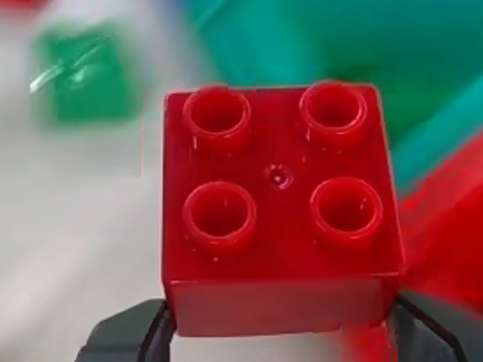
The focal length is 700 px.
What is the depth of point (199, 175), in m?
0.099
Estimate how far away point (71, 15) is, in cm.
28.9
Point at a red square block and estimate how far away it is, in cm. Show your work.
Location: (280, 205)
Opposite edges: (275, 89), (285, 333)
Apparent size = √((285 - 275)² + (333 - 89)²) = 244 px
True size ≈ 3.6 cm
Distance from the camera = focal length · true size / apparent size = 700 · 3.6 / 244 = 10.3 cm
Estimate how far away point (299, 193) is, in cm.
9.7
